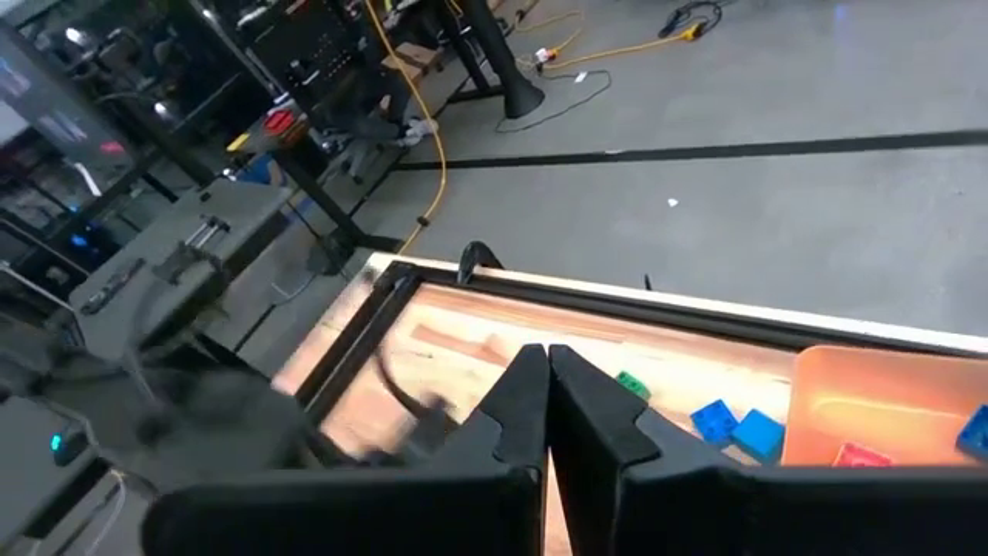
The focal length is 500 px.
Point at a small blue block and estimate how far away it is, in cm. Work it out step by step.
Position in the image: (715, 422)
Endpoints: (704, 406), (727, 442)
Apparent size = √((727 - 704)² + (442 - 406)²) = 43 px
Real size ≈ 3.4 cm
Depth = focal length · real size / apparent size = 500 · 3.4 / 43 = 39.5 cm
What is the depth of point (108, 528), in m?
1.91
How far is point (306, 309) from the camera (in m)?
2.69
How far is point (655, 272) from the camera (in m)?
1.76
